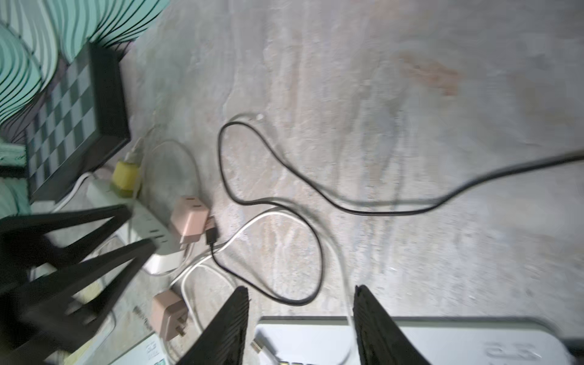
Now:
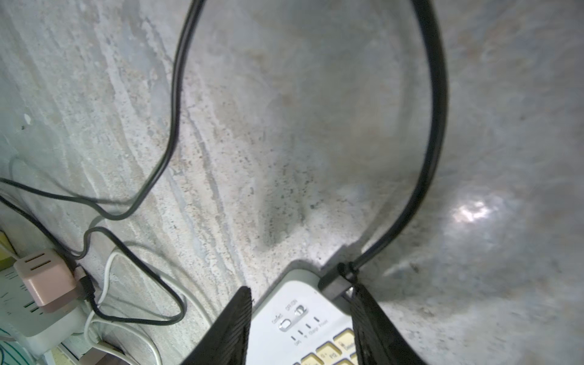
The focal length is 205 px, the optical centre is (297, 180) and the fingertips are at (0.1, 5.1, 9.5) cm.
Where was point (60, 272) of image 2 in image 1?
[204, 217]
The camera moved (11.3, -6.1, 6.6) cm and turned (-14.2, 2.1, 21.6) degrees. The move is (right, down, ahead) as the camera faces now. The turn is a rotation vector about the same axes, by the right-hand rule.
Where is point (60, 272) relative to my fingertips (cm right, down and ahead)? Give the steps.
Match in image 1: (204, 217)
Lens distortion: small
With the camera's turn undone = (204, 217) rotated by (14.2, -2.1, -21.6) degrees = (209, 200)
Disparity in x = 209 − 60 = 149 px
Pixels from centre = 209 − 297 = -88 px
Depth = (focal length × move right − pixels from centre × move ahead) ÷ disparity = (205 × 11.3 − (-88) × 6.6) ÷ 149 = (2316.5 − (-580.8)) ÷ 149 = 2897.3 ÷ 149 = 19.4 cm
Right of the camera ≈ -22.5 cm
Down from the camera ≈ 8.2 cm
From the fingertips = (right, down, depth) − fingertips = (-22.5, 8.2, 19.4) − (0.1, 5.1, 9.5) = (-22.6, 3.1, 9.9) cm
Between the fingers? no
